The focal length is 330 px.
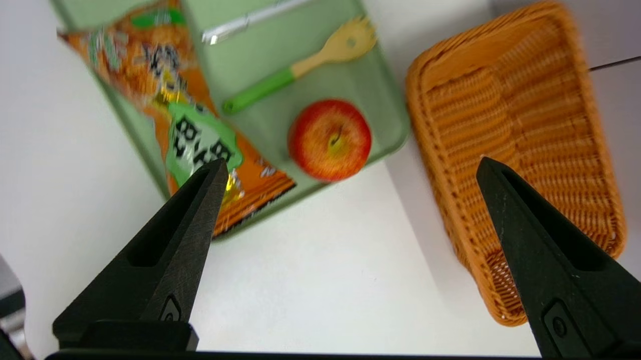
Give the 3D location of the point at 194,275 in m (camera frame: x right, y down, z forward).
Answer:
(-0.037, 0.026, 0.094)

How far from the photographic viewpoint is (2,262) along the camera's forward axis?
0.278 meters

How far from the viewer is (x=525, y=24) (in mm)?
327

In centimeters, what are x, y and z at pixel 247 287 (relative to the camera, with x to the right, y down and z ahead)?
(-8.0, 10.9, 34.2)

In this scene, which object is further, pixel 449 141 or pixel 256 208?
pixel 449 141

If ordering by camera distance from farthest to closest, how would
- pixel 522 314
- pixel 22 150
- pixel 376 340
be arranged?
1. pixel 376 340
2. pixel 522 314
3. pixel 22 150

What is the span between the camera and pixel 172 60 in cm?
26.3

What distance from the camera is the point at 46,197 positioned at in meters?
0.284

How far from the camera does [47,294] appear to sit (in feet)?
0.943

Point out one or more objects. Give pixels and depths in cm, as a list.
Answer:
- apple (329, 139): 28.7 cm

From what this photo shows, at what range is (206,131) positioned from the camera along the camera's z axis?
0.256 m

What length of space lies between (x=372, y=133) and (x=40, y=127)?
315 millimetres

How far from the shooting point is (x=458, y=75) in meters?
0.386

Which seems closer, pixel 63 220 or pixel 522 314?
pixel 63 220

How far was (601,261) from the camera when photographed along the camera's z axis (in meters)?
0.080

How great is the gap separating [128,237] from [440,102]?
0.365 m

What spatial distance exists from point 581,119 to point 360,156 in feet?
0.827

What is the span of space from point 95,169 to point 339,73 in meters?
0.256
